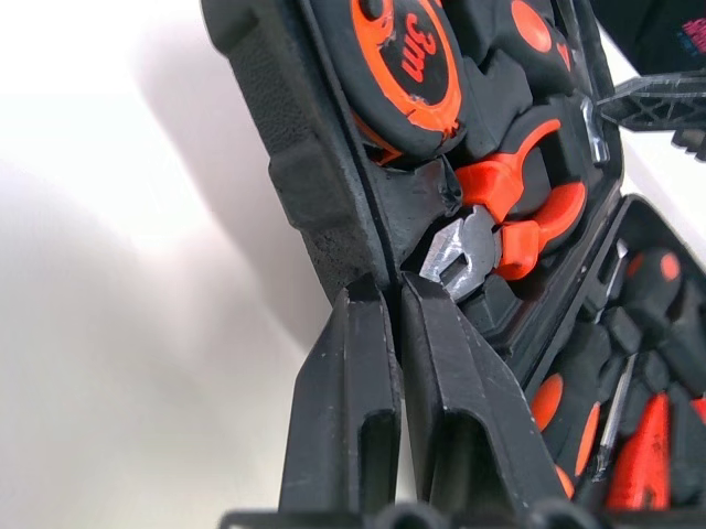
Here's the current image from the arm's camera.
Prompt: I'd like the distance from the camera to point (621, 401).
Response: roughly 6.8 in

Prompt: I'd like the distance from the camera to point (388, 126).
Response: roughly 3.8 in

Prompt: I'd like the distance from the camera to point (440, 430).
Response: roughly 2.4 in

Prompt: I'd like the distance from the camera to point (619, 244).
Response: roughly 8.3 in

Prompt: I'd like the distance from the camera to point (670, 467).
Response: roughly 6.4 in

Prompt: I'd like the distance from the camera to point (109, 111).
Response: roughly 5.0 in

